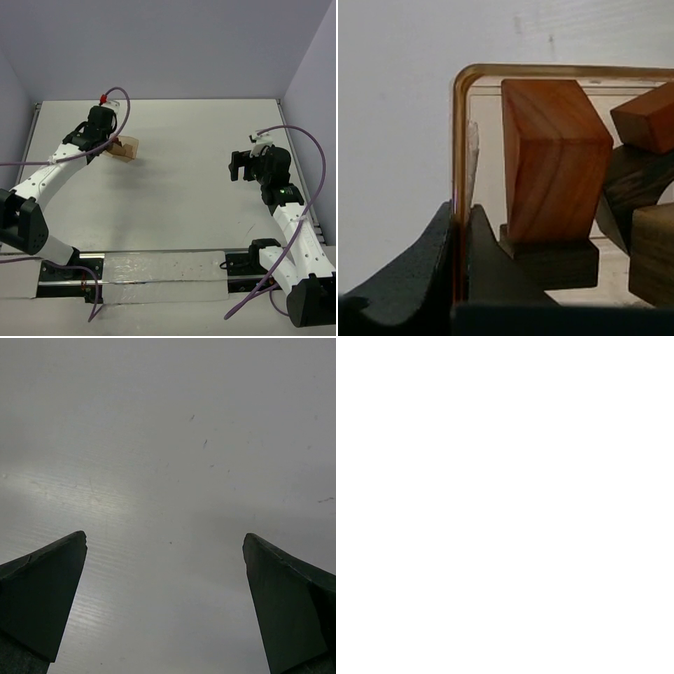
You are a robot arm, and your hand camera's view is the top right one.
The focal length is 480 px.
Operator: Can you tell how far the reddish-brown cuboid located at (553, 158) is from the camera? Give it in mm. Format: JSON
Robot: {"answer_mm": 129}
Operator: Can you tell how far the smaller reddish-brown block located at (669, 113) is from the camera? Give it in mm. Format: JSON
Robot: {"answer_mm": 151}
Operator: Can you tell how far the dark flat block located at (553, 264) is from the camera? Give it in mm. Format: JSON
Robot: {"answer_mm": 133}
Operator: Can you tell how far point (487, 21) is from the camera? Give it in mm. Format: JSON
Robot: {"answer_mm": 343}
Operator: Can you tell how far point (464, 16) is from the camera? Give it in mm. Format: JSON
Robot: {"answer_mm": 350}
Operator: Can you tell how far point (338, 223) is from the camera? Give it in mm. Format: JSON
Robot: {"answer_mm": 407}
